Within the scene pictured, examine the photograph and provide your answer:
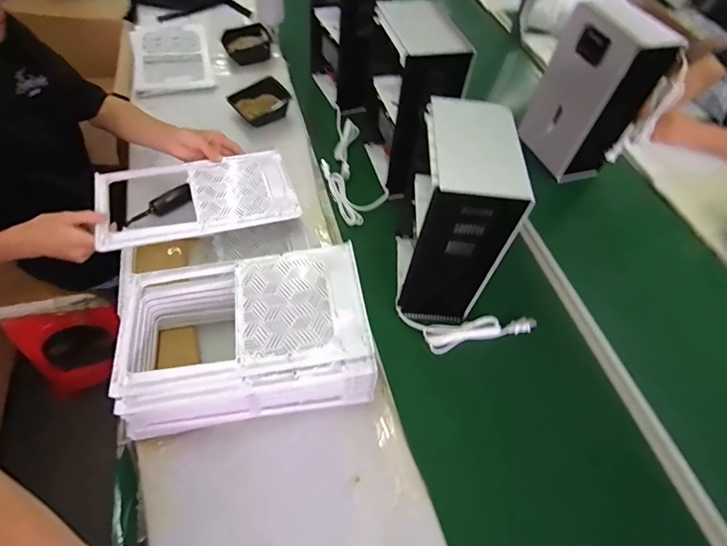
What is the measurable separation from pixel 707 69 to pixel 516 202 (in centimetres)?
135.6

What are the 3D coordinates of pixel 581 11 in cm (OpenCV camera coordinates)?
(48.4, -58.2, 94.6)

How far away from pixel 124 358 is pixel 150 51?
105.4 centimetres

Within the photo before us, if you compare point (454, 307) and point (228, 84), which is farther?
point (228, 84)

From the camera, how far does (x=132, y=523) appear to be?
0.605 m

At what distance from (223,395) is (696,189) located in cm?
121.8

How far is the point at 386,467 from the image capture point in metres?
0.656

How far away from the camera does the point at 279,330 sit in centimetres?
61.3

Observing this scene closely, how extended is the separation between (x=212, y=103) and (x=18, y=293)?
804 millimetres

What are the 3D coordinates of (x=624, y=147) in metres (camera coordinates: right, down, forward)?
(0.625, -0.302, 1.019)

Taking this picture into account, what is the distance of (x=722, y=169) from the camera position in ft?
3.611

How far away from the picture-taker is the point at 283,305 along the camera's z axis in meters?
0.637

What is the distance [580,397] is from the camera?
2.835 ft

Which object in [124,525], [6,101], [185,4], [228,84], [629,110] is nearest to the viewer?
[124,525]

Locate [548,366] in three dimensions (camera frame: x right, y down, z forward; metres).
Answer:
(0.400, 0.202, 0.922)

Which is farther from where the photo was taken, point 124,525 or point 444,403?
point 444,403

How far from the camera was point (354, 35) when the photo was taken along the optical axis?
1.026 m

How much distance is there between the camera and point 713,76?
1.385m

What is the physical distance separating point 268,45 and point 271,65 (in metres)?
0.064

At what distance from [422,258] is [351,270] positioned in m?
0.117

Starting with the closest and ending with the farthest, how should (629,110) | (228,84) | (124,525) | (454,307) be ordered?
(124,525)
(454,307)
(629,110)
(228,84)

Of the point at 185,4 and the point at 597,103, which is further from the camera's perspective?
the point at 185,4

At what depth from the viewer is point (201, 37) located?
4.329 ft
